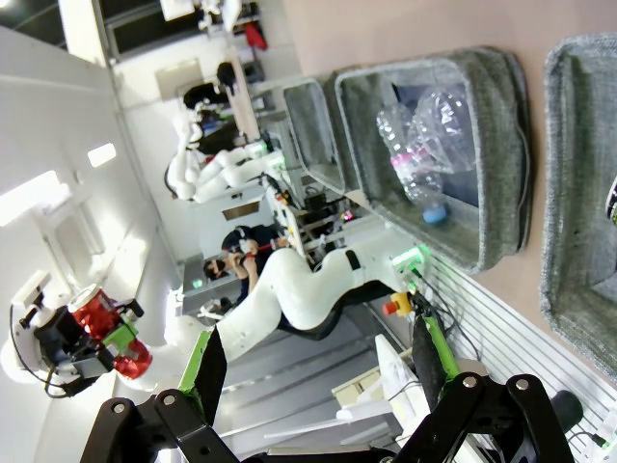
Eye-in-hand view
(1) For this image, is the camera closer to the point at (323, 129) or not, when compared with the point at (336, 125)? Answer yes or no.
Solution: No.
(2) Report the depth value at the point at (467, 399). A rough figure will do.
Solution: 9 centimetres.
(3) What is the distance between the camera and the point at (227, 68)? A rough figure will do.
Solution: 210 centimetres.
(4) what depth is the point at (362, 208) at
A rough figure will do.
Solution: 279 centimetres.
